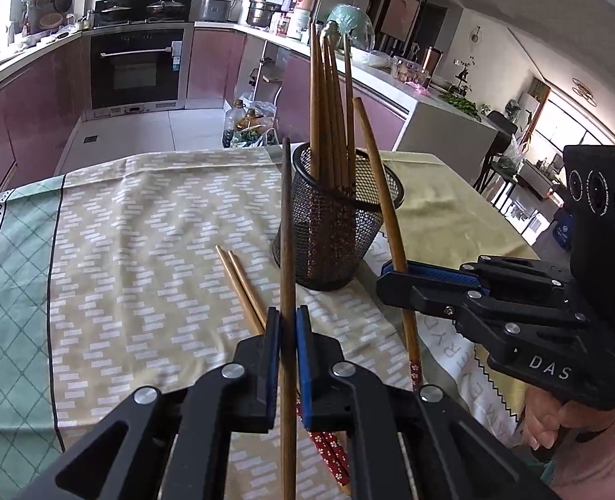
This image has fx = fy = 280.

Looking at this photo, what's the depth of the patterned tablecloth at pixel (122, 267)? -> Roughly 19.6 centimeters.
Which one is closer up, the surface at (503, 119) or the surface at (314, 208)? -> The surface at (314, 208).
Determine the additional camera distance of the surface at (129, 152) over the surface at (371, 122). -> Roughly 64.2 centimeters.
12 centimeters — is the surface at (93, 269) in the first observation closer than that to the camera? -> No.
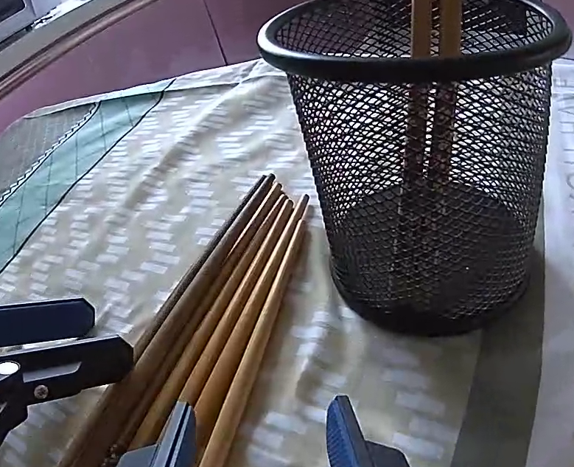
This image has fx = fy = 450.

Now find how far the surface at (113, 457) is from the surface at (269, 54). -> Roughly 13.8 centimeters.
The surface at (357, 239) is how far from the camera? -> Roughly 14.0 centimeters.
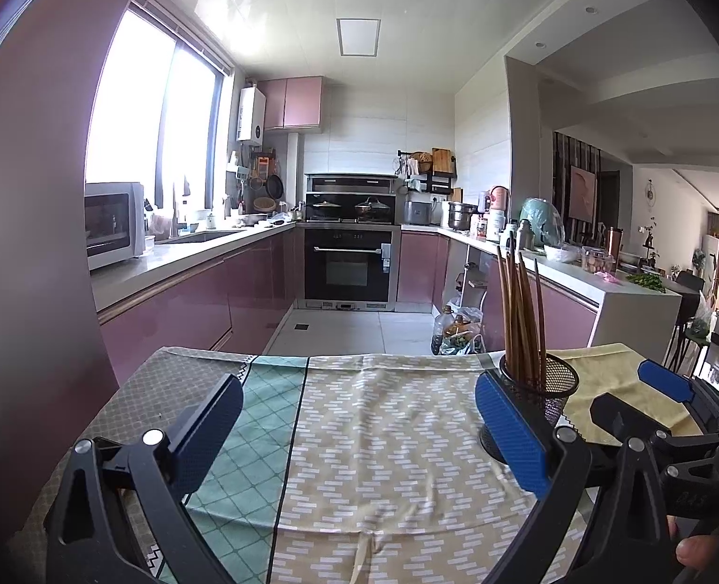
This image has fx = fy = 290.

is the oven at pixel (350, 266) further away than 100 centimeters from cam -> Yes.
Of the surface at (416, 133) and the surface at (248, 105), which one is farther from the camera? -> The surface at (416, 133).
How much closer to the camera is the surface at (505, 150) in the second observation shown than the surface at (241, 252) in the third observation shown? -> 118.7 centimeters.
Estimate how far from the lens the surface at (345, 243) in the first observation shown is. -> Roughly 20.8 centimeters.
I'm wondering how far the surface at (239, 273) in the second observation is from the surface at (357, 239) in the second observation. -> Roughly 6.4 centimeters.
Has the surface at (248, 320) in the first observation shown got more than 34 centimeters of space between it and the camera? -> No.
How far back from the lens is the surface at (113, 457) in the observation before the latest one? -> Roughly 13.6 centimeters.
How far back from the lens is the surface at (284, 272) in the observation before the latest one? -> Roughly 18.0 centimeters.
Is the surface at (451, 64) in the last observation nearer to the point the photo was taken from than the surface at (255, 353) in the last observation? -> No.
